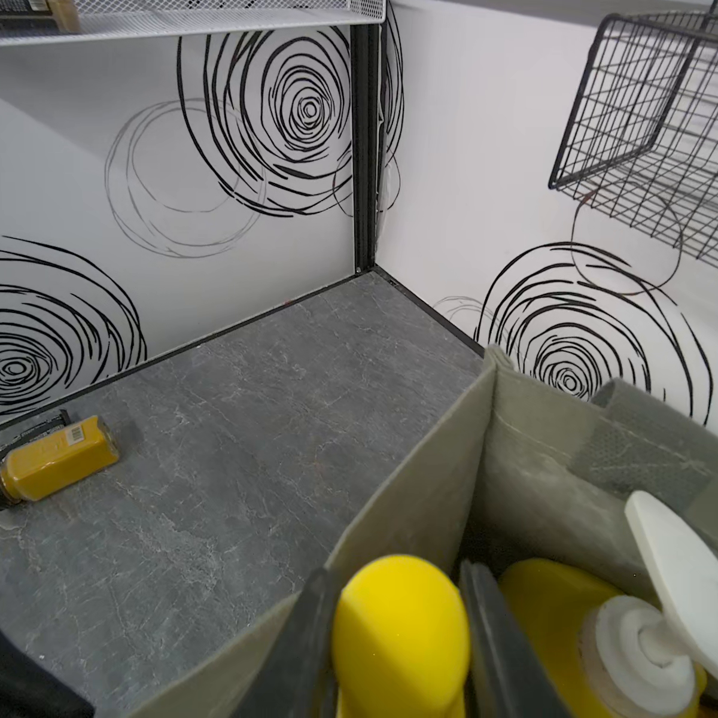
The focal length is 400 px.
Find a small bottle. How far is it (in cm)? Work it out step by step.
Pixel: (47, 465)
Endpoints: (35, 440), (57, 490)
Size in the image = √((57 − 35)² + (490 − 440)²) = 55 px
True size ≈ 5.3 cm
Distance from the camera = focal length × true size / size in the image = 400 × 5.3 / 55 = 38.5 cm
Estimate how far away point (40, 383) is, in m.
0.541
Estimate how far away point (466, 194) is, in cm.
58.3
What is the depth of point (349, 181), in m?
0.688
